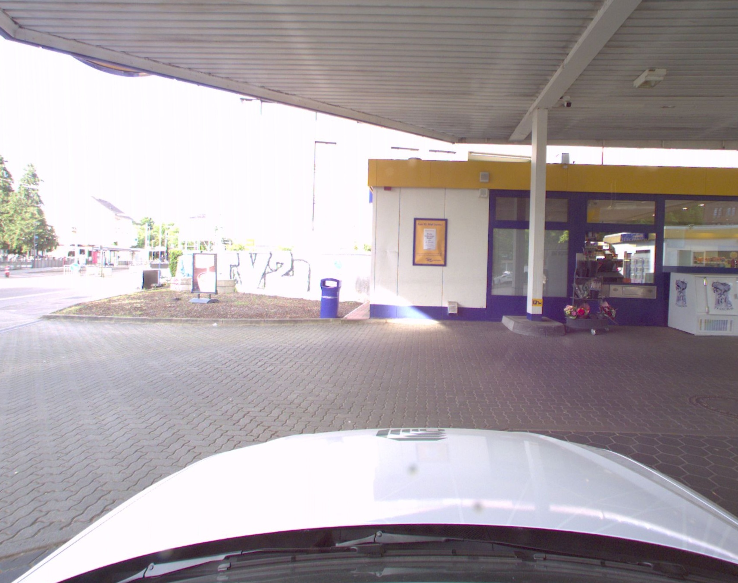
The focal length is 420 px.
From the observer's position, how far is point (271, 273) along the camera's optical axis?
17624 millimetres

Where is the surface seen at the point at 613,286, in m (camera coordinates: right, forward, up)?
(5.43, 8.81, 0.11)

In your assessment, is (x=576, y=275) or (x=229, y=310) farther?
(x=229, y=310)

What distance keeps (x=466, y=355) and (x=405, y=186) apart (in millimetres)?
4270

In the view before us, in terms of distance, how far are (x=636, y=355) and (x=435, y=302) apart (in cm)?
412

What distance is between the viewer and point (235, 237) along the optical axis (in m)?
39.4

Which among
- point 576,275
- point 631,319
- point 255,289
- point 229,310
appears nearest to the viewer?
point 576,275

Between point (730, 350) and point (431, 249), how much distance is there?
5684mm

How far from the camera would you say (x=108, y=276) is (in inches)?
1410

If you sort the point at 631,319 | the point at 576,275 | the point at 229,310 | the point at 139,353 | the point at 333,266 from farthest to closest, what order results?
1. the point at 333,266
2. the point at 229,310
3. the point at 631,319
4. the point at 576,275
5. the point at 139,353

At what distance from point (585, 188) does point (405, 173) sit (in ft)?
12.9

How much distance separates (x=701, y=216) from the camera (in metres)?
11.5

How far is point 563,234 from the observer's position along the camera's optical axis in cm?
892

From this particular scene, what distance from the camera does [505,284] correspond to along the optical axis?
360 inches

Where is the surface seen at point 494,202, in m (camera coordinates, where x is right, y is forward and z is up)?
(2.83, 9.03, 1.97)

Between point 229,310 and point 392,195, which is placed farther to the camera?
point 229,310

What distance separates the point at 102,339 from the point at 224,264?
1144cm

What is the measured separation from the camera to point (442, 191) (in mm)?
9146

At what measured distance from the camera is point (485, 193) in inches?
351

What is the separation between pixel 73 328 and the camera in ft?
34.1

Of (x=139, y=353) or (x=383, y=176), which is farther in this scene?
(x=383, y=176)

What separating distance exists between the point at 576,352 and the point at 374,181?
538 cm

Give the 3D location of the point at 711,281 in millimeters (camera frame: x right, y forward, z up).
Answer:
(6790, 7695, 197)
